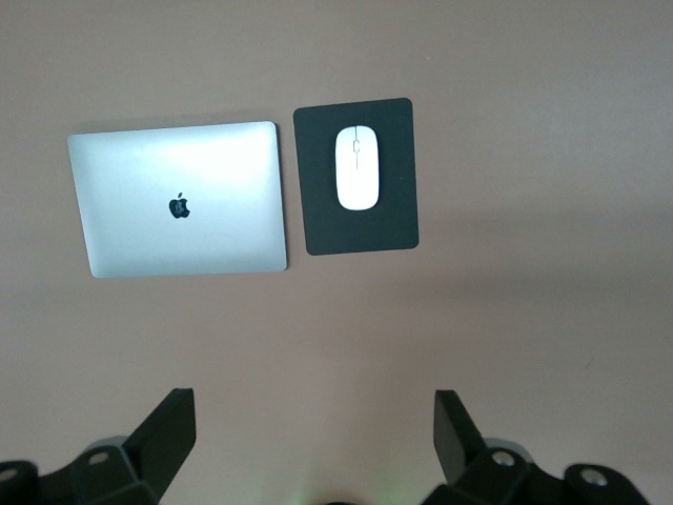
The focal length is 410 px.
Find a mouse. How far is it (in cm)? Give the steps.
Location: (355, 155)
Opposite edges: (357, 125), (357, 209)
Apparent size = 209 - 125 = 84 px
True size ≈ 11.5 cm
Depth = focal length * true size / apparent size = 410 * 11.5 / 84 = 56.1 cm
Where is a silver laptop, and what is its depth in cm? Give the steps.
Location: (176, 200)
Opposite edges: (80, 209), (280, 195)
Apparent size = sqrt((280 - 80)^2 + (209 - 195)^2) = 200 px
True size ≈ 30.3 cm
Depth = focal length * true size / apparent size = 410 * 30.3 / 200 = 62.1 cm
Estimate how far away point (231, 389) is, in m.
0.654
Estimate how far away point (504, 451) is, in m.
0.113
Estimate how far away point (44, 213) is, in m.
0.608
